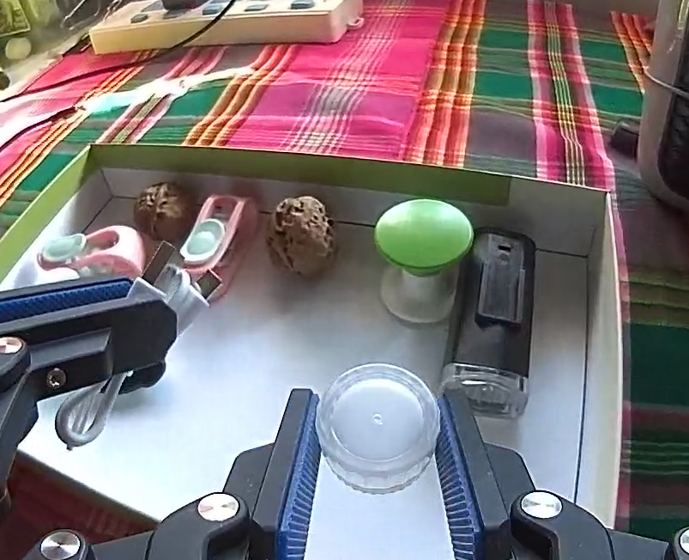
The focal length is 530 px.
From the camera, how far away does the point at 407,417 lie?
0.110 metres

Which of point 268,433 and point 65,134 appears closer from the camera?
point 268,433

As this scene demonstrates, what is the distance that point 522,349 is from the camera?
6.00 inches

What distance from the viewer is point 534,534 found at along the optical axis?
71 mm

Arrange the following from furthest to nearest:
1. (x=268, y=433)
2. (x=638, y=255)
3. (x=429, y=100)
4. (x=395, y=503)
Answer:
(x=429, y=100), (x=638, y=255), (x=268, y=433), (x=395, y=503)

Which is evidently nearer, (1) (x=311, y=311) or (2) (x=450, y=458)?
(2) (x=450, y=458)

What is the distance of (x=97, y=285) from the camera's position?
0.130 meters

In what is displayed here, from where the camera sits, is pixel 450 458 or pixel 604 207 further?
pixel 604 207

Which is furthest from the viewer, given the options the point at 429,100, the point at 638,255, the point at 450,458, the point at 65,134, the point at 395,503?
the point at 65,134

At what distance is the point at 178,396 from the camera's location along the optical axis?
178 millimetres

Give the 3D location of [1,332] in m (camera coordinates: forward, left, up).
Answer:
(0.095, 0.073, -0.011)

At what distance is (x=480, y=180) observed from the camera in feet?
0.614

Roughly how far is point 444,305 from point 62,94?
1.233 ft

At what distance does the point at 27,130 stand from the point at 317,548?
0.359 m

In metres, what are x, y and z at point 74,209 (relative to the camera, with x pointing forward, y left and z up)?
(0.235, 0.134, 0.034)

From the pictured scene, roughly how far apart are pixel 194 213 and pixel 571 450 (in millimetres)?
179

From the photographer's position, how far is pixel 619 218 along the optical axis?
211 mm

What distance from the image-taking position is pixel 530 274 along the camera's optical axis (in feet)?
0.563

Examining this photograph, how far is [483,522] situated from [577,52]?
355 mm

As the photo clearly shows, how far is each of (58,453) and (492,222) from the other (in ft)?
0.609

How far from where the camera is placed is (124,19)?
42.1 centimetres

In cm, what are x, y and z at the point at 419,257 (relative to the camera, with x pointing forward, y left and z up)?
(16.7, -2.4, 0.7)
